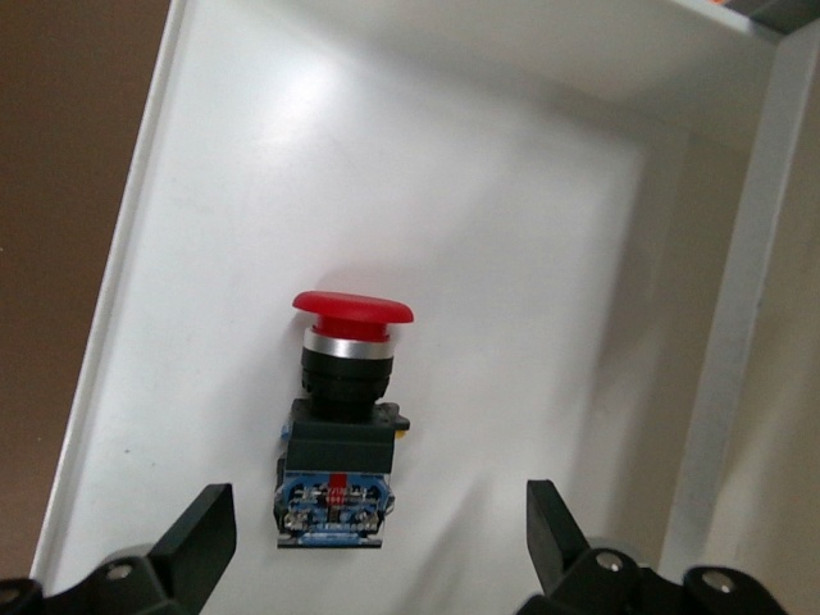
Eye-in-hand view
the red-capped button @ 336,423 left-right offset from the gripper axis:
left 1.2 cm
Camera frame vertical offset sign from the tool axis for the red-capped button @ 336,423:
up
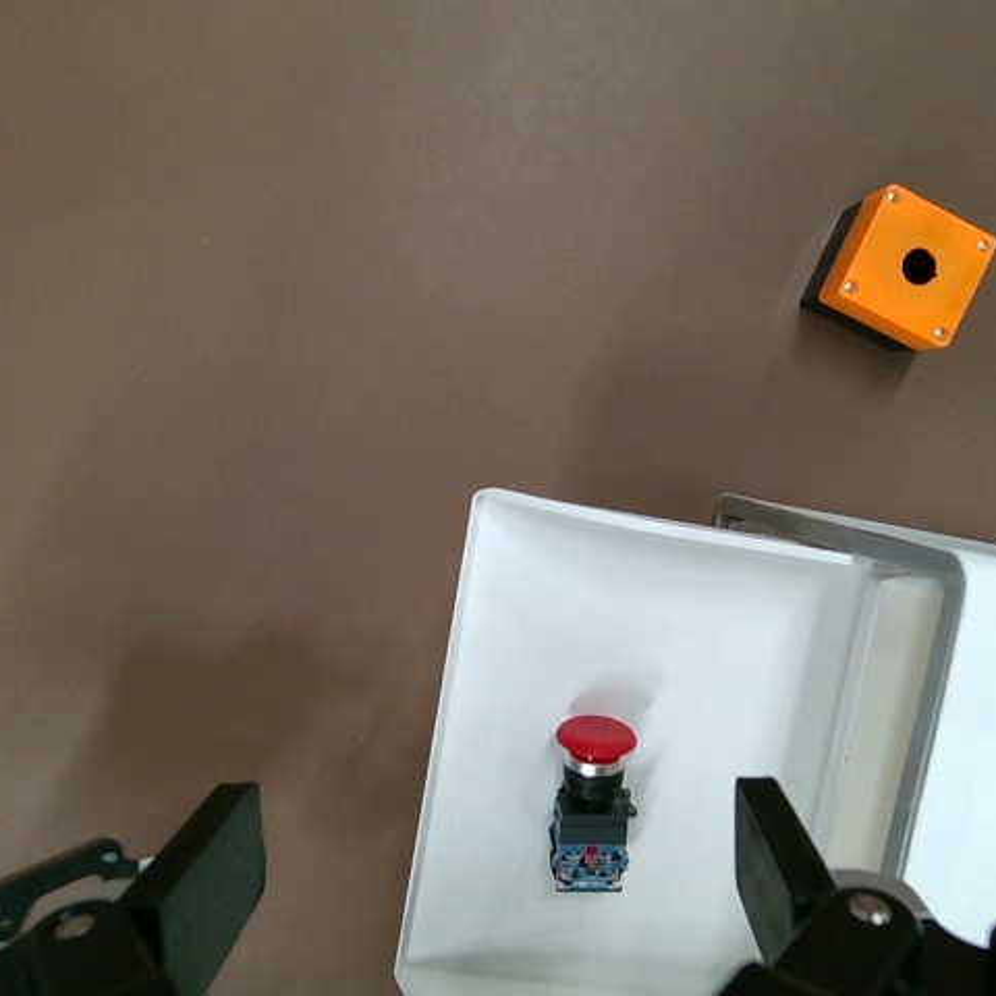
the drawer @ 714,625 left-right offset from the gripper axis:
right 9.6 cm
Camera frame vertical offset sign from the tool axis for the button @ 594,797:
down
